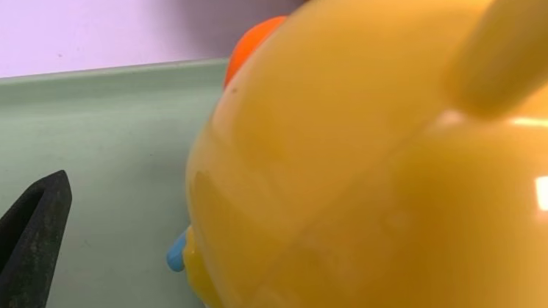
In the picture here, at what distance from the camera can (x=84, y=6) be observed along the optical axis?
0.664ft

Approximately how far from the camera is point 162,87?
0.178 metres

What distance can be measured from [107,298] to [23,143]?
0.218 feet

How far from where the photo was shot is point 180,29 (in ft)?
0.657

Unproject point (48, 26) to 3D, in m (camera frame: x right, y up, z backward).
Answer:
(-0.095, 0.054, -0.195)

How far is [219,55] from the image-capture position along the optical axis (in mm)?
194

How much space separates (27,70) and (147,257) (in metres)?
0.095

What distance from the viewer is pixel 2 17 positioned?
194mm

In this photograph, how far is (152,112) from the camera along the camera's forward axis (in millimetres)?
173

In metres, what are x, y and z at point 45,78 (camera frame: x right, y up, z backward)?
(-0.083, 0.028, -0.167)

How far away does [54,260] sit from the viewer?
0.333 ft

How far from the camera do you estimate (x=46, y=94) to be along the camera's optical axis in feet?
0.552

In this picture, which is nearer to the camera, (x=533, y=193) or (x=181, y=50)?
(x=533, y=193)

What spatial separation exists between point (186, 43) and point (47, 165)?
7.6cm

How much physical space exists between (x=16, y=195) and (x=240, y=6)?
122mm

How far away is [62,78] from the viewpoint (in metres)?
0.168

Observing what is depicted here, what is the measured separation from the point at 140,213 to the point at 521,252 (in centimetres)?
12.5

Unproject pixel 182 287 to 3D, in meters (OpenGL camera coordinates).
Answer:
(-0.028, -0.041, -0.141)

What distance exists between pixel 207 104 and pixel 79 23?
7.1cm
